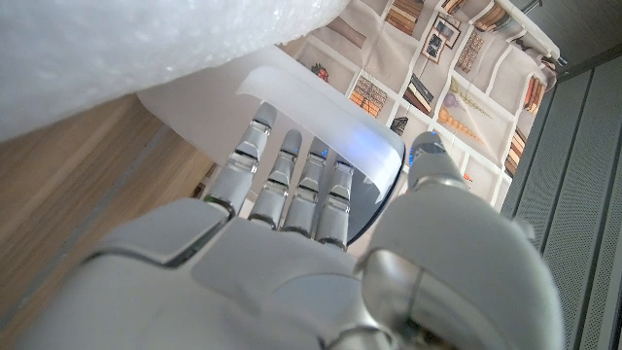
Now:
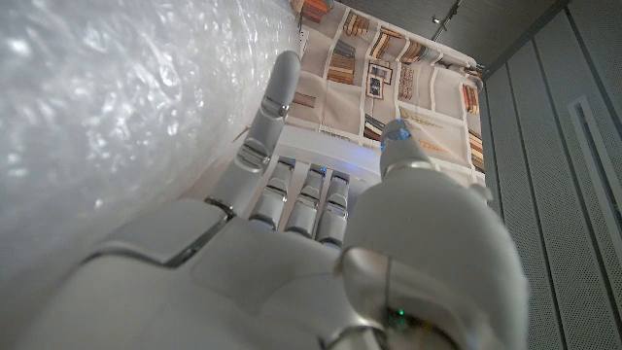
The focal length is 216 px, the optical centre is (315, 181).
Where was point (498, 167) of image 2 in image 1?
[527, 181]
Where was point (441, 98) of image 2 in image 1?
[502, 84]
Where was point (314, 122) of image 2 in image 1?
[356, 64]
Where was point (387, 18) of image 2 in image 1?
out of view
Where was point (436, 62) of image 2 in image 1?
[514, 40]
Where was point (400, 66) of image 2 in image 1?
[471, 31]
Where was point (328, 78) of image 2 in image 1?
[387, 19]
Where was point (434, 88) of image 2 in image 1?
[499, 70]
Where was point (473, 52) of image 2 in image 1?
[562, 41]
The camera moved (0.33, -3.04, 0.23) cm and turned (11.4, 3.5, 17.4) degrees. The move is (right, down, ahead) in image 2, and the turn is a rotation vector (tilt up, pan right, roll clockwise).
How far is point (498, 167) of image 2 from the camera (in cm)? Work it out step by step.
Same point in image 1: (527, 181)
Lens distortion: small
With the camera's turn undone = (527, 181) rotated by (-11.4, -3.5, -17.4) degrees = (498, 164)
Parallax in y = 164 - 167 = -3 px, too small to triangulate
Estimated depth ~ 161.2 cm
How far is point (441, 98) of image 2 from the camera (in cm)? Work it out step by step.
Same point in image 1: (502, 84)
Lens distortion: small, but non-square pixels can throw off triangulation
Estimated depth ~ 92.9 cm
